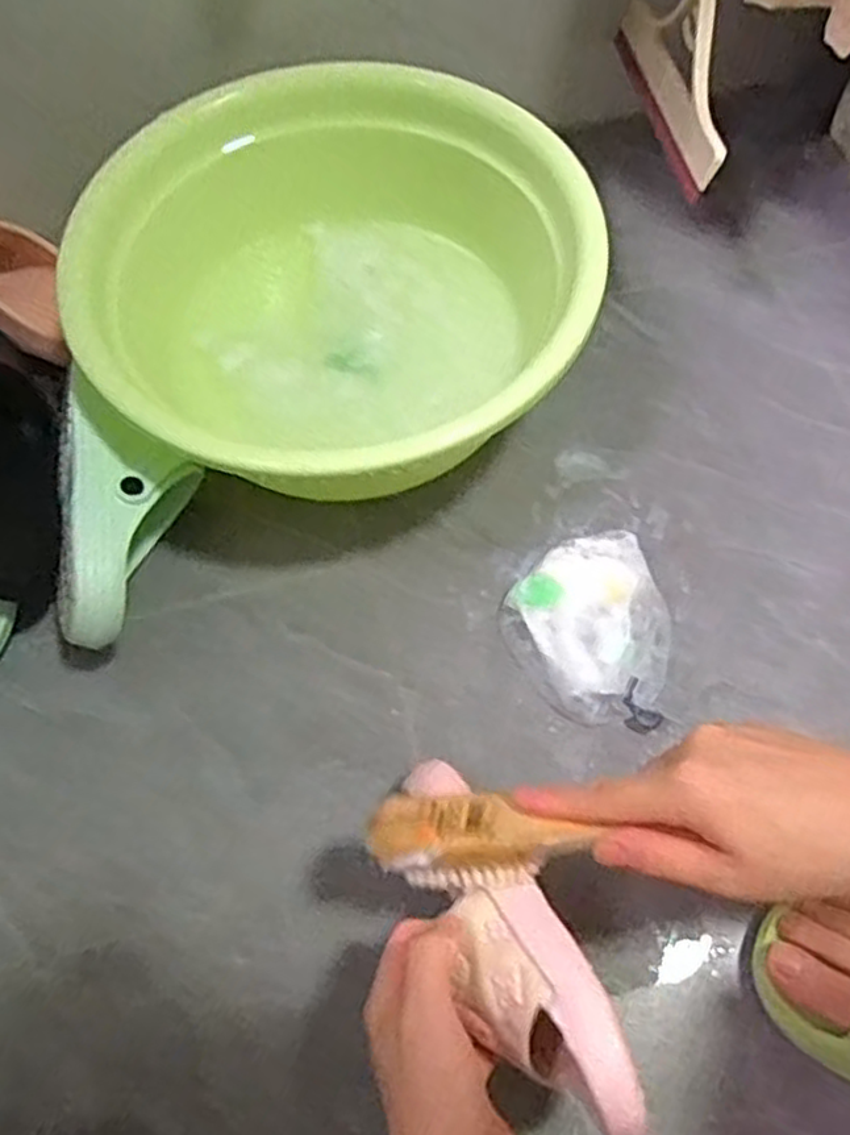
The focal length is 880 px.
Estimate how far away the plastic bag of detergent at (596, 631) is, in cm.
60.9
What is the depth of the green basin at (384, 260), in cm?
65.8
